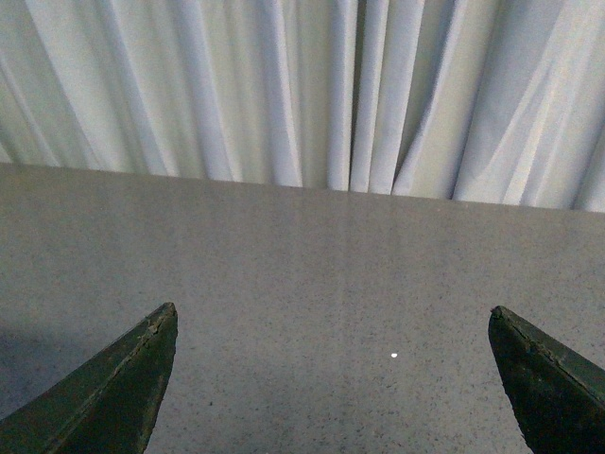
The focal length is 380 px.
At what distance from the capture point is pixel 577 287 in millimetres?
454

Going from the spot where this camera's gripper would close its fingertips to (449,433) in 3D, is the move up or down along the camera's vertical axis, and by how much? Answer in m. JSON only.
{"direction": "down", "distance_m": 0.146}

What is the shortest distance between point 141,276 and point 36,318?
122 millimetres

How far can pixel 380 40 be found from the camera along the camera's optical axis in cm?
50.7

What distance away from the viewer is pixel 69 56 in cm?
67.2

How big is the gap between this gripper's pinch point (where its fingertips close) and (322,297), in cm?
35.9

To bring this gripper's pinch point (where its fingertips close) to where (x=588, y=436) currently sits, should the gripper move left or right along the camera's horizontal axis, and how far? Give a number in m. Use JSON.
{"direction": "right", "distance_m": 0.045}

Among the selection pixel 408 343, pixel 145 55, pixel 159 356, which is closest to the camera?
pixel 159 356

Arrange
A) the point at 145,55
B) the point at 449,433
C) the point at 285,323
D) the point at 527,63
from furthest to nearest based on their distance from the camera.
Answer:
the point at 145,55 → the point at 527,63 → the point at 285,323 → the point at 449,433

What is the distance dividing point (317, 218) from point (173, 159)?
347mm

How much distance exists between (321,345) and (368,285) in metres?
0.112

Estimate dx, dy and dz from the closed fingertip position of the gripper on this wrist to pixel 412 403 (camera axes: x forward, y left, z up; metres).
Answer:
(0.234, -0.090, -0.131)

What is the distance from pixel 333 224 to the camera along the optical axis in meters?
0.595

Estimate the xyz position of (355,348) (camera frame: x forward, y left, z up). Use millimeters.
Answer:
(388, -55, -121)

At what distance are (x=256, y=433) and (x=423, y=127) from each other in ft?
1.526

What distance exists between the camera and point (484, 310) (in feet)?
1.398

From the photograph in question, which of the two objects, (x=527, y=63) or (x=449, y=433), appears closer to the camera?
(x=449, y=433)

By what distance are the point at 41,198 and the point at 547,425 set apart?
0.825 meters

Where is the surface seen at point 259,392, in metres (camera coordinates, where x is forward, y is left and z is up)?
(0.349, 0.040, -0.149)

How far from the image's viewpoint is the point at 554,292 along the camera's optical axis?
1.468 feet

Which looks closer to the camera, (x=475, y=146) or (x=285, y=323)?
(x=285, y=323)

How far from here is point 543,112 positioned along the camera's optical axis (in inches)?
19.96

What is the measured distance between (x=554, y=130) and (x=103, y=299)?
0.650m

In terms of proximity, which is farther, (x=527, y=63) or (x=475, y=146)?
(x=475, y=146)

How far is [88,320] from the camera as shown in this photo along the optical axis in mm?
433

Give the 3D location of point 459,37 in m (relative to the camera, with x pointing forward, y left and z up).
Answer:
(0.493, -0.208, 0.257)

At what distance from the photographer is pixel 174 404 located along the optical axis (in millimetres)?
340
